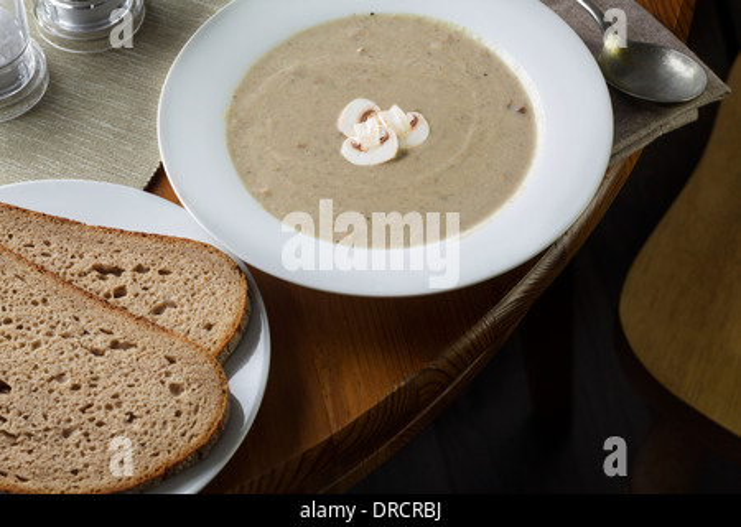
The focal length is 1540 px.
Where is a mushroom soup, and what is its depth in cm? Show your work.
Location: (382, 122)
Opposite edges: (228, 119), (534, 125)
Span in pixels = √((534 − 228)² + (125 − 119)²) = 306 px
Real span ≈ 16.2 cm
Depth = focal length × real span / span in pixels = 1540 × 16.2 / 306 = 81.5 cm
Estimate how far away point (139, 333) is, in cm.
76.4
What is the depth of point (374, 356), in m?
0.782
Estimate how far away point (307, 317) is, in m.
0.794
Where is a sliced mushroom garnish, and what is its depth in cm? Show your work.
Location: (379, 132)
Opposite edges: (340, 130), (428, 129)
Span in pixels = √((428 − 340)² + (130 − 129)²) = 88 px
Real span ≈ 4.7 cm
Depth = focal length × real span / span in pixels = 1540 × 4.7 / 88 = 82.2 cm
